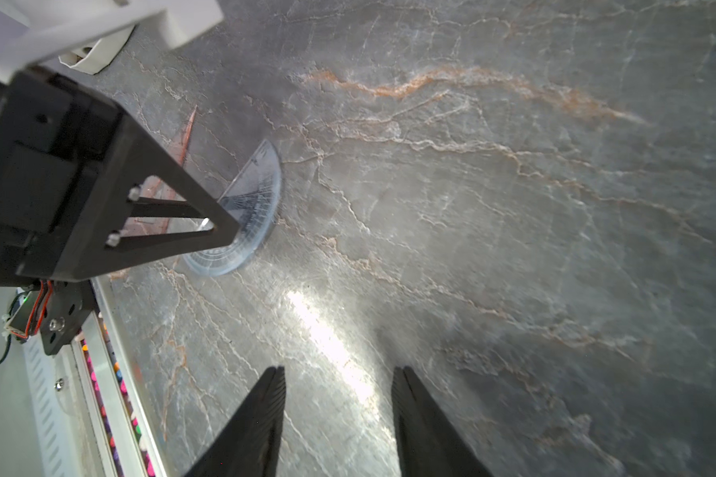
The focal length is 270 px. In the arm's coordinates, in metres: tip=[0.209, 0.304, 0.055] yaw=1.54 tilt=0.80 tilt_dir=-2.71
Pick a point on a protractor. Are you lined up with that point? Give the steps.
Protractor: pixel (248, 206)
Spot straight below the gripper: (374, 359)
Offset right in the image: about -0.089 m
Offset up in the image: about 0.087 m
Image right, in the arm's axes = (cos(yaw), sin(yaw)) = (cos(1.54), sin(1.54)) = (0.031, 1.000)
Image up, in the arm's axes = (-sin(yaw), cos(yaw)) = (-1.000, 0.031)
Move = offset right * image right + offset up * image up = -0.089 * (0.031, 1.000) + 0.087 * (-1.000, 0.031) = (-0.090, -0.086) m
New position = tip + move = (0.209, 0.304) + (-0.090, -0.086) = (0.119, 0.218) m
Distance to move = sqrt((-0.090)^2 + (-0.086)^2) = 0.124 m
Lined up (within 0.02 m)? 0.124 >= 0.02, so no
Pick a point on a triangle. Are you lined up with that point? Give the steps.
Triangle: pixel (180, 148)
Spot straight below the gripper: (374, 359)
Offset right in the image: about -0.173 m
Offset up in the image: about 0.149 m
Image right, in the arm's axes = (cos(yaw), sin(yaw)) = (cos(1.54), sin(1.54)) = (0.031, 1.000)
Image up, in the arm's axes = (-sin(yaw), cos(yaw)) = (-1.000, 0.031)
Move = offset right * image right + offset up * image up = -0.173 * (0.031, 1.000) + 0.149 * (-1.000, 0.031) = (-0.154, -0.168) m
New position = tip + move = (0.209, 0.304) + (-0.154, -0.168) = (0.055, 0.136) m
Distance to move = sqrt((-0.154)^2 + (-0.168)^2) = 0.228 m
Lined up (within 0.02 m)? 0.228 >= 0.02, so no
